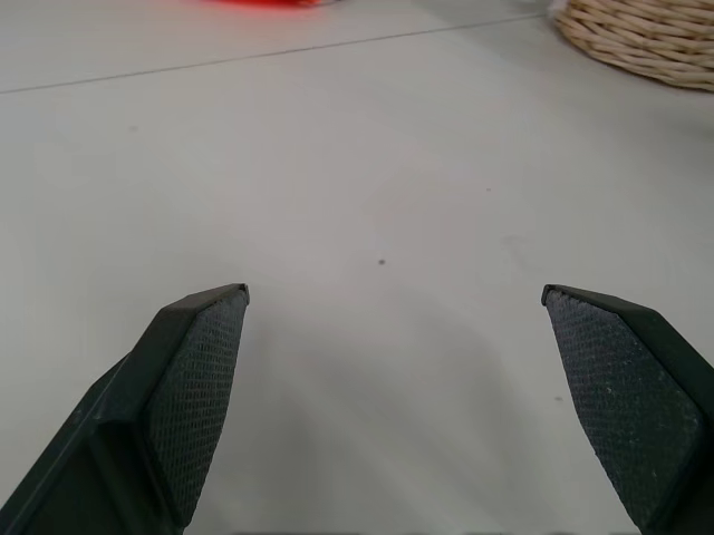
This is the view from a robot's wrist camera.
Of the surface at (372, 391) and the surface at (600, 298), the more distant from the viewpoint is the surface at (372, 391).
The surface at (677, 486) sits 6.0 cm from the camera.
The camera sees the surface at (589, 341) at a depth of 8.4 cm.
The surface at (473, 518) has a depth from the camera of 11.4 cm.
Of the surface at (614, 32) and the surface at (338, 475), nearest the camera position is the surface at (338, 475).
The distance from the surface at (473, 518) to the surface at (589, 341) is 6.1 cm.
